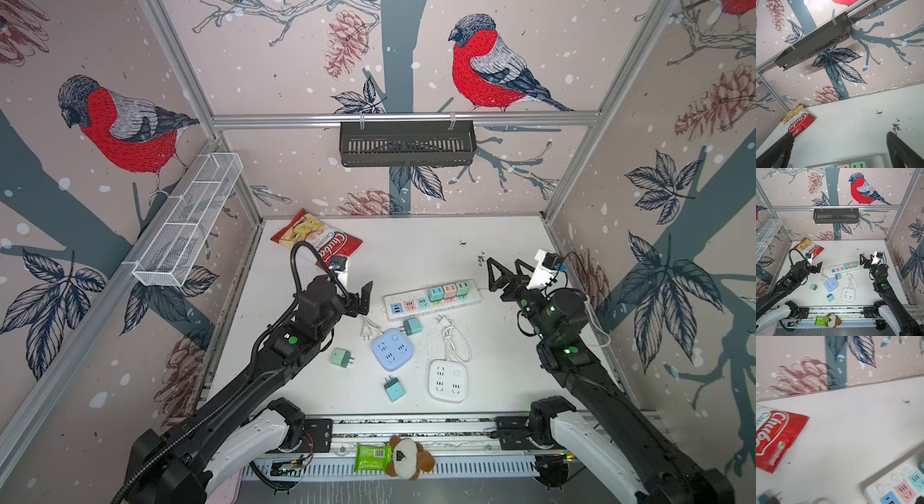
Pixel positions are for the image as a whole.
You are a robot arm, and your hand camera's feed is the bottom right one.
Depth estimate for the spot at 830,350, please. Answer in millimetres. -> 515
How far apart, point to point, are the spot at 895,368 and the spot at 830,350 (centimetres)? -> 32.5
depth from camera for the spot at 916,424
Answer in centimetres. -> 45.3
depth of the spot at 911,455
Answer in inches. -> 14.6
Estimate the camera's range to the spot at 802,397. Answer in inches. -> 20.8
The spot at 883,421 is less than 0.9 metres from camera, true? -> yes
